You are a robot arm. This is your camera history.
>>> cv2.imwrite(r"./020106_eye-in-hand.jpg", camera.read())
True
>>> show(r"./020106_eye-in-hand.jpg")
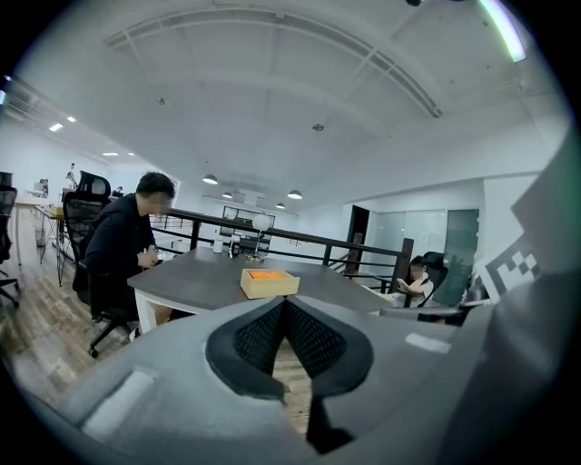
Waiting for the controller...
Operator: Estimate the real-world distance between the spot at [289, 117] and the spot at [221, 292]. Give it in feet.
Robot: 11.6
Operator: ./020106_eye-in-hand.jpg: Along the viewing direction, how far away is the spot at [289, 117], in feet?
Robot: 8.5
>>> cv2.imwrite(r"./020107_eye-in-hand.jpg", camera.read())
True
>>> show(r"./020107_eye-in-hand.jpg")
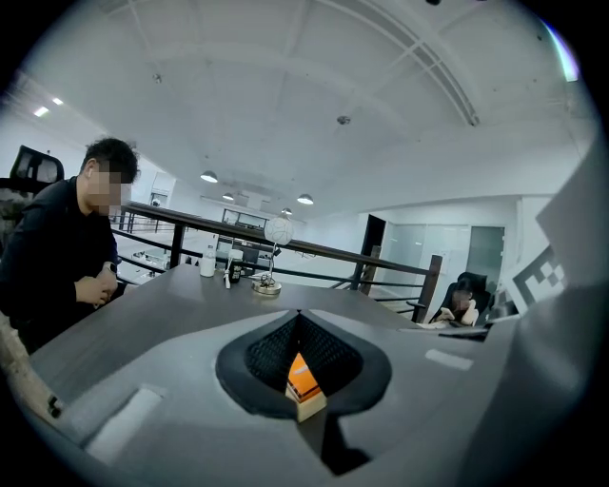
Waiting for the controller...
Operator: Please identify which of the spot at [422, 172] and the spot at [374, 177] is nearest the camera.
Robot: spot at [422, 172]
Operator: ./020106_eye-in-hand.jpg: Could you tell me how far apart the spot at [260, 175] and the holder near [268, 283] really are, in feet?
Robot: 17.2
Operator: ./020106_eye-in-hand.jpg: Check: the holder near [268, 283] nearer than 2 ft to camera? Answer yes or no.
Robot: yes
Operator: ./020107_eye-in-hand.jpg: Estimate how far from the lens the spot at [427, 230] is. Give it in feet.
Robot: 10.9
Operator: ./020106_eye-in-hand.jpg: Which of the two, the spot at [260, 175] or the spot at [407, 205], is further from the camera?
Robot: spot at [260, 175]
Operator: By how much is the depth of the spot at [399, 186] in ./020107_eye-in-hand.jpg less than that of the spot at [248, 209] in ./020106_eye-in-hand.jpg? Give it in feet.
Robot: 14.5
